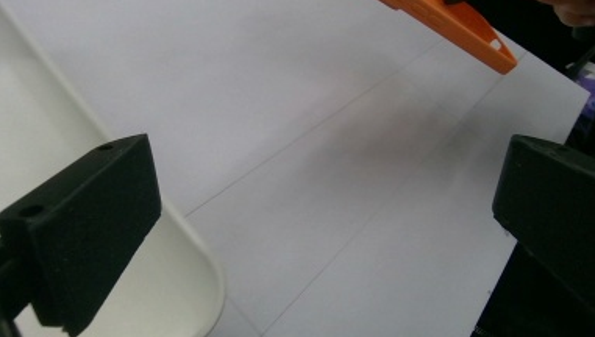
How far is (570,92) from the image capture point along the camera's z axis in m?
0.473

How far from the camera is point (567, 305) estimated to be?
0.286 metres

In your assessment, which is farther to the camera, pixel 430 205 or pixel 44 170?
pixel 430 205

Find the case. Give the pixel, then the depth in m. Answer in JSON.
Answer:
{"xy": [442, 14], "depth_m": 0.204}

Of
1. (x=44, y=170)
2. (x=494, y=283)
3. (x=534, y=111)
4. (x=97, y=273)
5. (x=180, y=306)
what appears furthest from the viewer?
(x=534, y=111)

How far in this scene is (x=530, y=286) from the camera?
0.946 feet

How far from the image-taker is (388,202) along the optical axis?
28.7 centimetres

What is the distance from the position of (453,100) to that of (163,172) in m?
0.324

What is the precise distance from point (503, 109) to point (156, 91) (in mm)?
390

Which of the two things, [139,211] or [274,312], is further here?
[274,312]

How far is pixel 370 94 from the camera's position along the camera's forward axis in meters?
0.358

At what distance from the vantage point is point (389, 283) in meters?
0.246

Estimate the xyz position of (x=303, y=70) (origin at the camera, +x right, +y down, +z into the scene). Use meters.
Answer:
(0.007, -0.100, 0.351)

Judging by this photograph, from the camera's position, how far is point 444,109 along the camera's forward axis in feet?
1.236

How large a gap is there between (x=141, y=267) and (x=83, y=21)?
23.8cm

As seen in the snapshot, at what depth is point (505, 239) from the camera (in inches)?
11.72

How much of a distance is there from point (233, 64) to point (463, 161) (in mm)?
248

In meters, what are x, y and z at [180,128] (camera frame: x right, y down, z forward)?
(-0.093, -0.032, 0.273)
